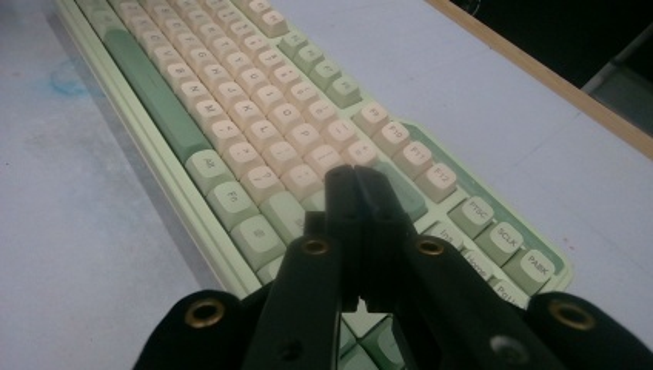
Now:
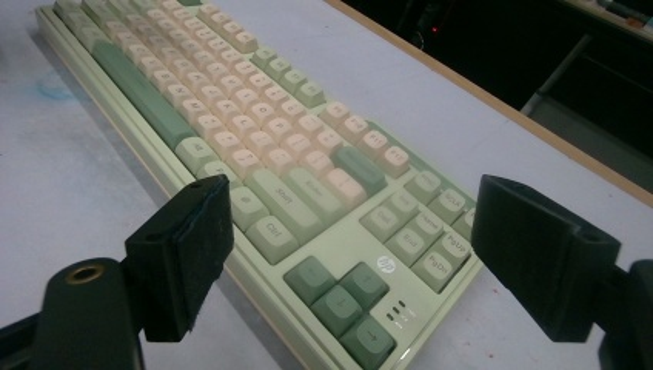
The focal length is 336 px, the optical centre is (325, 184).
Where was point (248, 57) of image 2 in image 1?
[275, 43]
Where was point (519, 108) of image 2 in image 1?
[584, 83]
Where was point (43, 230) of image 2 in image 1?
[45, 256]
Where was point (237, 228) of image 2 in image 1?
[249, 268]
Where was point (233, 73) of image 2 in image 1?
[256, 65]
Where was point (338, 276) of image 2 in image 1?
[360, 334]
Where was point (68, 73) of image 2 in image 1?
[83, 62]
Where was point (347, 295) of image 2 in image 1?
[369, 364]
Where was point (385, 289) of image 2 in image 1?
hidden
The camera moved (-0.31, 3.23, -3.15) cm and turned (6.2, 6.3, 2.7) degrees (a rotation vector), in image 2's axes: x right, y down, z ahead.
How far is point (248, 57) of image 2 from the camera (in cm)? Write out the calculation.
Same point in image 1: (275, 43)
Lens distortion: small
Without the rotation = (275, 43) rotated by (-6.2, -6.3, -2.7) degrees = (233, 85)
Shift in y = 85 − 57 = 28 px
Pixels from centre = 85 − 184 = -99 px
Depth = (focal length × move down − pixels from centre × move ahead) / shift = (336 × 3.23 − (-99) × (-3.15)) / 28 = (1085.28 − 311.85) / 28 = 773.43 / 28 = 27.6 cm
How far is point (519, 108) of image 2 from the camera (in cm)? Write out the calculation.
Same point in image 1: (584, 83)
Lens distortion: small
Without the rotation = (584, 83) rotated by (-6.2, -6.3, -2.7) degrees = (520, 117)
Shift in y = 117 − 108 = 9 px, too small to triangulate
Depth by eye ≈ 154.1 cm
